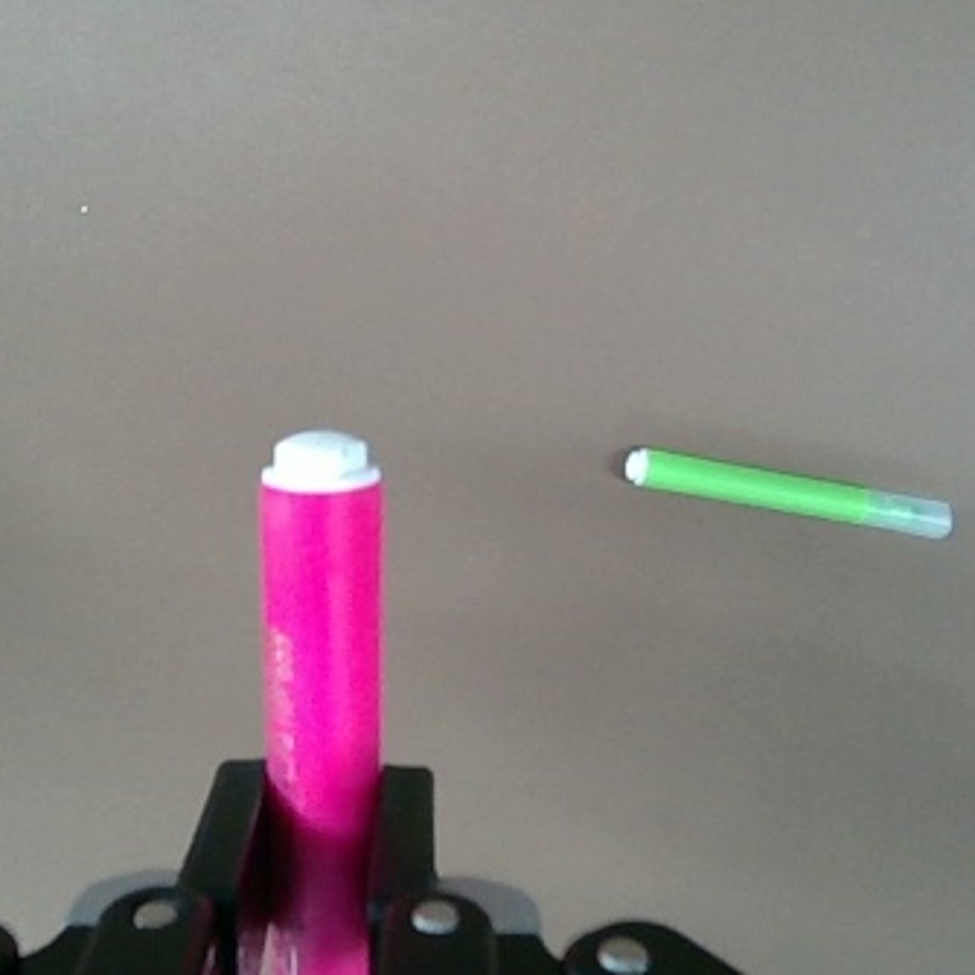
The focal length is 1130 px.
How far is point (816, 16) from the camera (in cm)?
42.6
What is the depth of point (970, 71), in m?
0.428
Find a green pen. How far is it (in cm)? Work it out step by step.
Location: (699, 478)
Edge pixels: (624, 463), (951, 521)
Apparent span = √((951 - 624)² + (521 - 463)²) = 332 px
Real span ≈ 13.6 cm
Distance = focal length × real span / apparent span = 1130 × 13.6 / 332 = 46.3 cm
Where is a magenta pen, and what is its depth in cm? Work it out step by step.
Location: (318, 510)
Edge pixels: (269, 775), (376, 775)
Apparent span = 376 - 269 = 107 px
Real span ≈ 1.4 cm
Distance = focal length × real span / apparent span = 1130 × 1.4 / 107 = 14.8 cm
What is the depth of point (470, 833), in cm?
51.1
